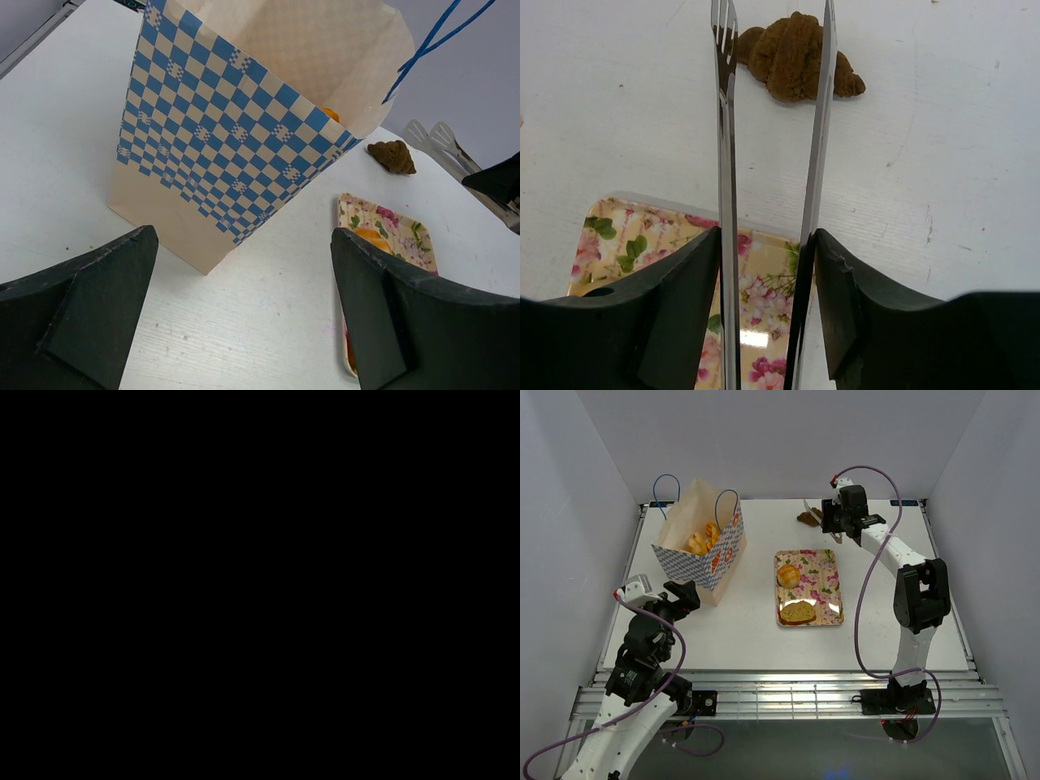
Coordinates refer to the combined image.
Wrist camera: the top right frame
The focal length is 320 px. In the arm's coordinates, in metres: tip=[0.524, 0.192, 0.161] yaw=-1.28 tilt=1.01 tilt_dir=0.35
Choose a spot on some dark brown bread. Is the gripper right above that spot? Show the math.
Dark brown bread: pixel (797, 57)
Spot straight below the gripper: (786, 237)
Gap right in the image: about 0.011 m
Gap up in the image: about 0.138 m
Image right, in the arm's axes = (cos(yaw), sin(yaw)) = (cos(-1.28), sin(-1.28)) = (0.287, -0.958)
Image up, in the arm's axes = (-sin(yaw), cos(yaw)) = (0.958, 0.287)
Move = gap right * image right + gap up * image up = 0.011 * (0.287, -0.958) + 0.138 * (0.958, 0.287) = (0.135, 0.029) m
Target = tip + move = (0.524, 0.192) + (0.135, 0.029) = (0.659, 0.221) m
Length of the move = sqrt(0.135^2 + 0.029^2) = 0.138 m
Lined up (within 0.02 m)? 0.138 >= 0.02, so no
